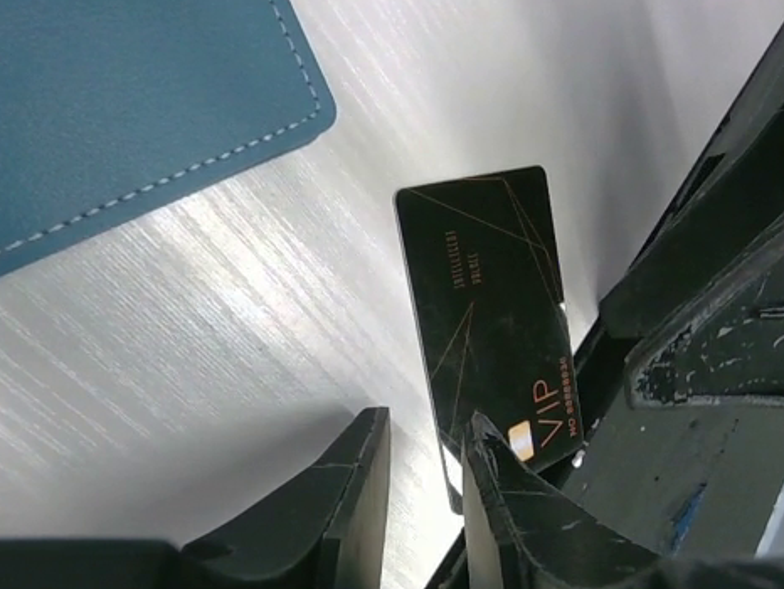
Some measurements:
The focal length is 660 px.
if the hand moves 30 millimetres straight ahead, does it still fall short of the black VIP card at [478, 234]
Yes.

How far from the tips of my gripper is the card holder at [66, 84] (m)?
0.095 metres.

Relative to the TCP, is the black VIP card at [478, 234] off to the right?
Yes.

